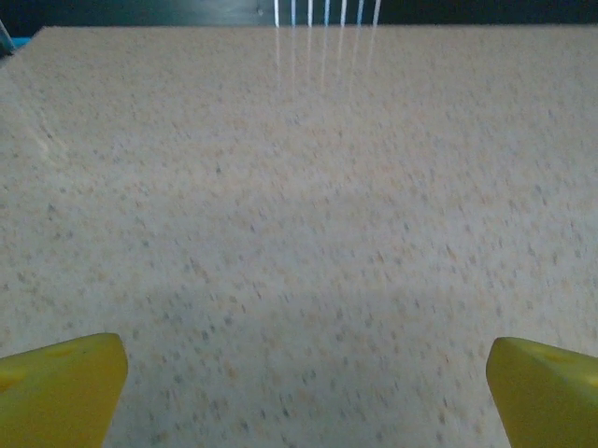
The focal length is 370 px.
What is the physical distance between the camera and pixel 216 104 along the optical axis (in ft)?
0.986

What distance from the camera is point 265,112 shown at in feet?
0.960

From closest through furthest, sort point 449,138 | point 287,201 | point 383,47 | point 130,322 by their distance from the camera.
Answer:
point 130,322, point 287,201, point 449,138, point 383,47

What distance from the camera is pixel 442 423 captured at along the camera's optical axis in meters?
0.145

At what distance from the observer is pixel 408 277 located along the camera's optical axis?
191 mm

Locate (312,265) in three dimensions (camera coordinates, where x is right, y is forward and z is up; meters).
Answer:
(0.007, 0.196, -0.023)

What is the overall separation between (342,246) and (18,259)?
0.583 feet

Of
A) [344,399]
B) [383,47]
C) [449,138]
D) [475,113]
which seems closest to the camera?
[344,399]

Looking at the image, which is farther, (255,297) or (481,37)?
(481,37)

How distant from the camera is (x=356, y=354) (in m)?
0.164

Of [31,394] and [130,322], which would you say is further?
[130,322]

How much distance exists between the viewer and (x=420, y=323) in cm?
17.4

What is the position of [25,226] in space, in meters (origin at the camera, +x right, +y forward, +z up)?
(-0.161, 0.212, -0.002)

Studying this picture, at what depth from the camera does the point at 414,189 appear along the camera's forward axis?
0.773ft

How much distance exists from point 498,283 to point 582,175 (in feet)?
0.403

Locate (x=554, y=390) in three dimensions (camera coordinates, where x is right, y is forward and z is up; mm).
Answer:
(50, 71, -33)

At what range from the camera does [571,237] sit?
20.9 centimetres

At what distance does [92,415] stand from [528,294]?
19.4 cm

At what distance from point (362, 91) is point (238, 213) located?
170 mm

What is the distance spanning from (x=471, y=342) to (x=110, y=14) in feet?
1.524

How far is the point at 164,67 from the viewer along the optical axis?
34.1cm

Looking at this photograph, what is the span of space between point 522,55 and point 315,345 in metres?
0.373
